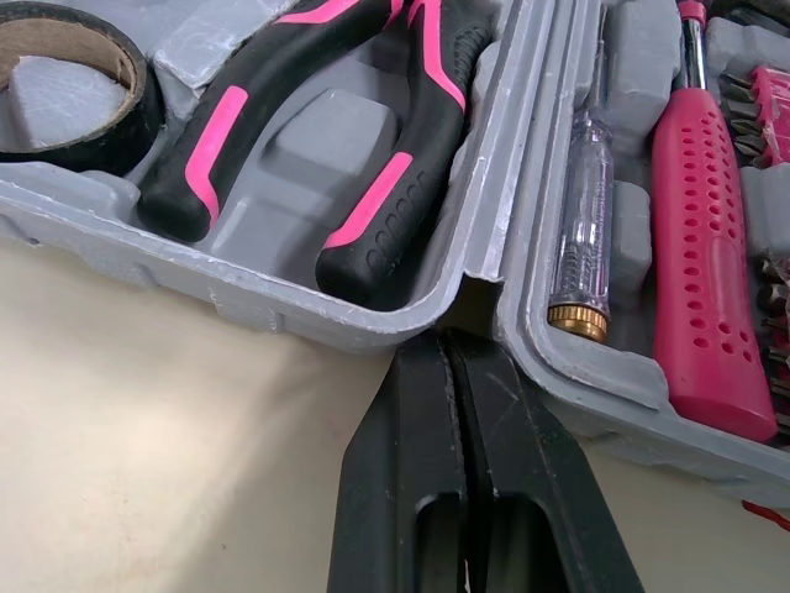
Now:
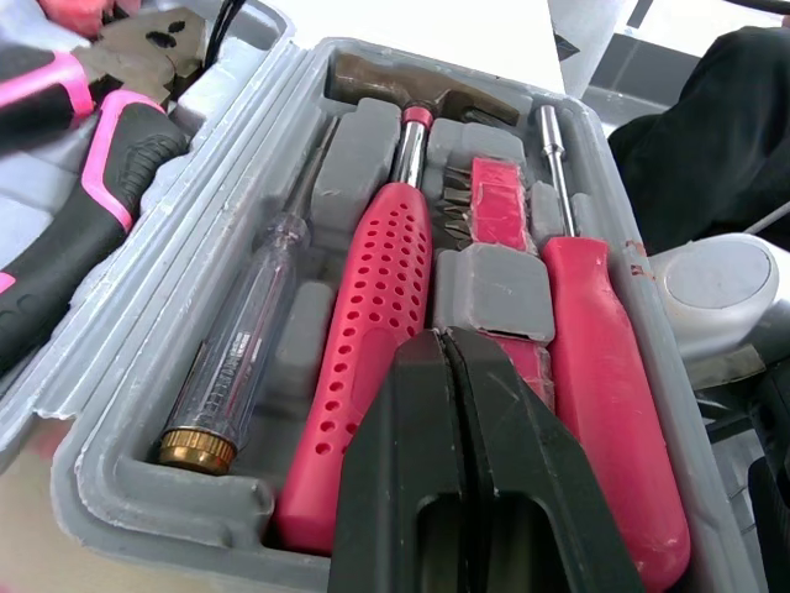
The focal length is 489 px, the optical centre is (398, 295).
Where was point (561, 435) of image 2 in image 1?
on the gripper
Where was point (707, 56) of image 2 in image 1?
out of view
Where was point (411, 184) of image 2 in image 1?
[705, 91]
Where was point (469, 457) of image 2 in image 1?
on the gripper
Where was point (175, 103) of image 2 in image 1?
out of view
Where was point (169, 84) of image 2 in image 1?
out of view
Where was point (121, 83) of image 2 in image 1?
out of view
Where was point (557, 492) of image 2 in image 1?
on the gripper
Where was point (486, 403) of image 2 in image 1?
on the gripper
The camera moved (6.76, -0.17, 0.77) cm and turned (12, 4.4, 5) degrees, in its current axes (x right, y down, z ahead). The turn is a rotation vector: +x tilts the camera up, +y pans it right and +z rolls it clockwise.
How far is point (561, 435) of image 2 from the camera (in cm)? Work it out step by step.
Same point in image 1: it moves with the camera, so can't triangulate
Depth ≈ 6.6 cm
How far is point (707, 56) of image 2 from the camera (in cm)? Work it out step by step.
Same point in image 1: out of view, so can't triangulate
Depth ≈ 56.7 cm
